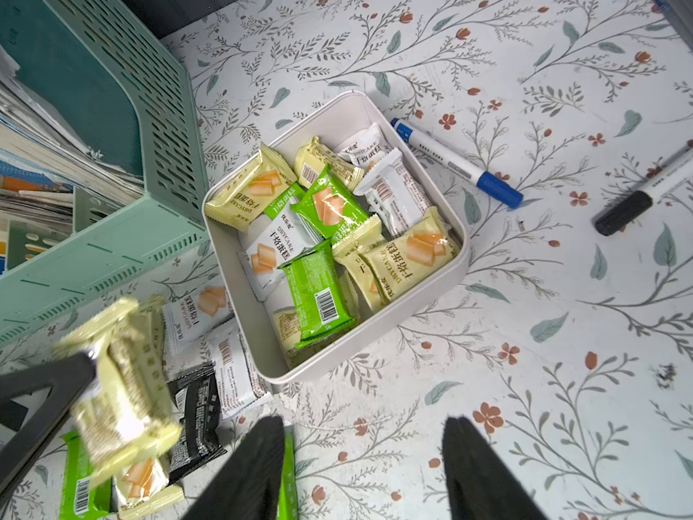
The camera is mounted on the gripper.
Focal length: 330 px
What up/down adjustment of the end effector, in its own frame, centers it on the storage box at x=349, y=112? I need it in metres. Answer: up by 0.051
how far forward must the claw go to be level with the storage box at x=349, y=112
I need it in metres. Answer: 0.283
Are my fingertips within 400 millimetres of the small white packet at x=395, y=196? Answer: yes
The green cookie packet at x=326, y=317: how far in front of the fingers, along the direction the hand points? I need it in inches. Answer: 6.0
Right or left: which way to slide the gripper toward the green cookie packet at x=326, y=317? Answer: left
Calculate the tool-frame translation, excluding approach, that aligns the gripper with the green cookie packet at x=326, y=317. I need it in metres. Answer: left by 0.034, then down by 0.081
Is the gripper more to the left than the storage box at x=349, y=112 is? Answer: no
